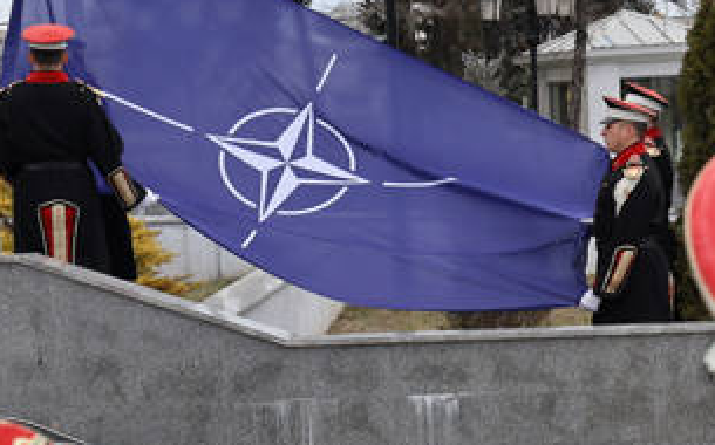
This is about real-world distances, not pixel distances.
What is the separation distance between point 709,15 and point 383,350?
578 centimetres

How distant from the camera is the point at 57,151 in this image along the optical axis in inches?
384

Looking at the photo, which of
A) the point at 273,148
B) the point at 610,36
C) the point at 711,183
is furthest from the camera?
the point at 610,36

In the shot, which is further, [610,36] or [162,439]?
[610,36]

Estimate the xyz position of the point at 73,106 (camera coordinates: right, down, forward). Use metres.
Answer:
(-1.47, -0.60, 9.62)

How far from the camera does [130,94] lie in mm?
9961

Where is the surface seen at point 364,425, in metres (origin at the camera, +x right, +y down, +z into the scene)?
(0.04, 1.11, 10.13)

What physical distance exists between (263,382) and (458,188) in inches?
58.7

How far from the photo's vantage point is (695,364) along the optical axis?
10106 mm

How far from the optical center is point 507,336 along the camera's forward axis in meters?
10.00

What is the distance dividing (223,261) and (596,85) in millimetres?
9671

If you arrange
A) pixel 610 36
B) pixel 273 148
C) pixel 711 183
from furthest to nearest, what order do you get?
pixel 610 36, pixel 273 148, pixel 711 183

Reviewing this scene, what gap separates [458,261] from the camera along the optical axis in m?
9.96

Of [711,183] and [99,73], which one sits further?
[99,73]

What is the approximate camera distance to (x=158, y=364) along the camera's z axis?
10.0 m

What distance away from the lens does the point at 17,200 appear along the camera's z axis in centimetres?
1025

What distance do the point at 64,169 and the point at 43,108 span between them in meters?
0.45

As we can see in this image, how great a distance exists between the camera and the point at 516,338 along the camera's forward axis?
1000cm

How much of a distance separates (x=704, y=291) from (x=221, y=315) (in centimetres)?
867

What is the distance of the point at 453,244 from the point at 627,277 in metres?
1.08

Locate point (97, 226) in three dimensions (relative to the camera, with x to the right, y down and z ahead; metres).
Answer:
(-1.45, 0.02, 10.31)

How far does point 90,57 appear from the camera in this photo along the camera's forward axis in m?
10.1
